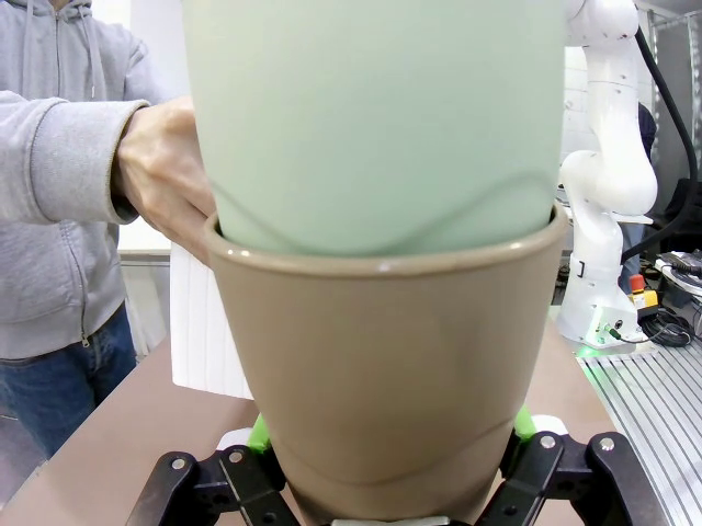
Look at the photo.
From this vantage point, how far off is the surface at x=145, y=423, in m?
Looks like 0.382m.

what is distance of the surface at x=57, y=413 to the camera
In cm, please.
The camera is 51.2cm from the surface at x=57, y=413.

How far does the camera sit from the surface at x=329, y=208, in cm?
About 6.1cm from the camera.

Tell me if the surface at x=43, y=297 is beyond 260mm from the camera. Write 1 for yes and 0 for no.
1

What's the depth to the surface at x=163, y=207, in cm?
Its depth is about 21.0cm.

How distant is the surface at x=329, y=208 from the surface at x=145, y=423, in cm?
Somewhere around 43.6cm.

